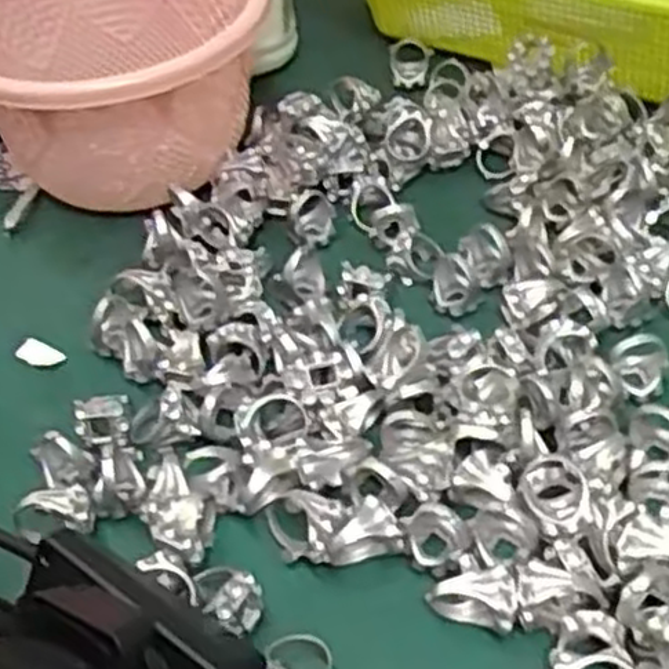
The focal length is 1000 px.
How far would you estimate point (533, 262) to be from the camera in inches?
16.44

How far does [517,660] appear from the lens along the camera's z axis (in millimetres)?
309

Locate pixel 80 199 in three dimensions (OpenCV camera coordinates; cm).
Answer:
(-12.1, -6.5, 47.3)

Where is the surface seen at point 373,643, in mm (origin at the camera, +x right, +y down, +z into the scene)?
(12, 97, 315)

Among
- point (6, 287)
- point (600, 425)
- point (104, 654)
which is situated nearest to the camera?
point (104, 654)

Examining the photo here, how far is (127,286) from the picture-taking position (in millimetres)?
408

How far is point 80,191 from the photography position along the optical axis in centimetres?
46.6

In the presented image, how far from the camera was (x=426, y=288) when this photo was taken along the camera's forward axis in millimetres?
430

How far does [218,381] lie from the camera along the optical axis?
365mm

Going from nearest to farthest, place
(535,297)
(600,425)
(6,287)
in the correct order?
(600,425) < (535,297) < (6,287)

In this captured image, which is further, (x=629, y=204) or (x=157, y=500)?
(x=629, y=204)

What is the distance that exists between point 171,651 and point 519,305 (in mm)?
202

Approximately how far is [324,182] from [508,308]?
0.112 meters

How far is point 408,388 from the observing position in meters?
0.354

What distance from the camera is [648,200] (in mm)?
434

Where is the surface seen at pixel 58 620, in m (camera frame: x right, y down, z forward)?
(-0.070, 0.072, 0.251)

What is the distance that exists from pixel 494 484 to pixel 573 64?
24.6cm

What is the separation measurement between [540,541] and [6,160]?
0.330 meters

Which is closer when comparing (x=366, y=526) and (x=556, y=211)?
(x=366, y=526)

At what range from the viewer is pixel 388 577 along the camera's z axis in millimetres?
331

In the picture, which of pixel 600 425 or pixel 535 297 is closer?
pixel 600 425

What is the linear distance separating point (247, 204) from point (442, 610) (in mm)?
212

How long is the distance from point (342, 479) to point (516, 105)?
229 mm
